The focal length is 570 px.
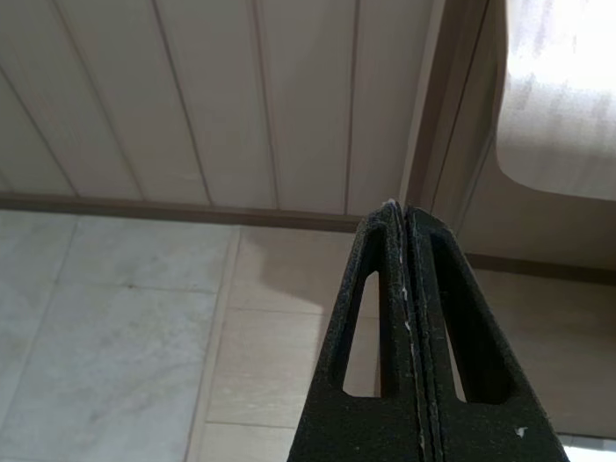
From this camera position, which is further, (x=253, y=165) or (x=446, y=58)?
(x=253, y=165)

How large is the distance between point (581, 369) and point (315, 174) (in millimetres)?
584

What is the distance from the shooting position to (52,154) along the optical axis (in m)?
1.041

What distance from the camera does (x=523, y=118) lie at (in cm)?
28.3

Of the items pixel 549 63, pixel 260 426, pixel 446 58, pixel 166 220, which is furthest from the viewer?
pixel 166 220

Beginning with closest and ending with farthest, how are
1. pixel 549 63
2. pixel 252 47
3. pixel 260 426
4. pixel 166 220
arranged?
pixel 549 63
pixel 252 47
pixel 260 426
pixel 166 220

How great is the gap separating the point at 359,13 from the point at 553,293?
2.154 feet

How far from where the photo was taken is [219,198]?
1109mm

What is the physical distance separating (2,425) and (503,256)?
3.030ft

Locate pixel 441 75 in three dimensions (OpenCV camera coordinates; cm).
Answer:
(13.1, -15.2, 55.1)

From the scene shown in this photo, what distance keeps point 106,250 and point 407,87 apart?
2.165 feet

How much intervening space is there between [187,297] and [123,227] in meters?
0.204

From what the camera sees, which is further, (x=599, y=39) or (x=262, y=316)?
(x=262, y=316)

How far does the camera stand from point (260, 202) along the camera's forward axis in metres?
1.112

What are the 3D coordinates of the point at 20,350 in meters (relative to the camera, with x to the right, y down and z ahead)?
(-0.498, 0.210, 1.034)

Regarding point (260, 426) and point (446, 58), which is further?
point (260, 426)

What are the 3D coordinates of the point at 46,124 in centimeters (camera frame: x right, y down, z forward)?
(-42.1, -17.3, 96.7)

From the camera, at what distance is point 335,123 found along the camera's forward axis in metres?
0.880

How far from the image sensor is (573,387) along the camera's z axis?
0.959m

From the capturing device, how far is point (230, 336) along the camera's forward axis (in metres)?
1.026

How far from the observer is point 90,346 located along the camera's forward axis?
1.031m

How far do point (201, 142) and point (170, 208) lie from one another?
225mm

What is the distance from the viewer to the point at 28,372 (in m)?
1.014
